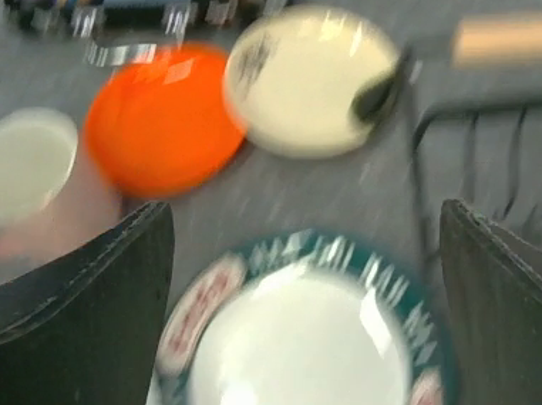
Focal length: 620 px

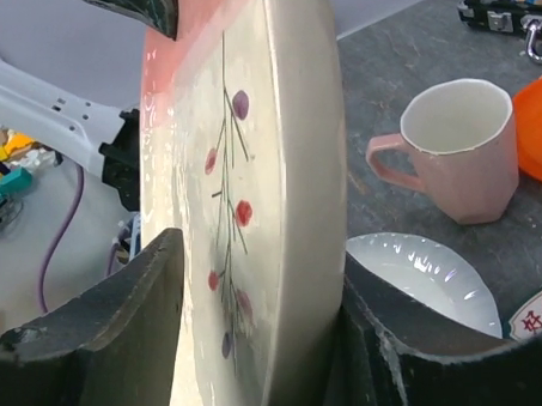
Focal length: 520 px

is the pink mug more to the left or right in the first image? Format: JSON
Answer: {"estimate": "left"}
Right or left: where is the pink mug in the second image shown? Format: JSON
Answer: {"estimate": "right"}
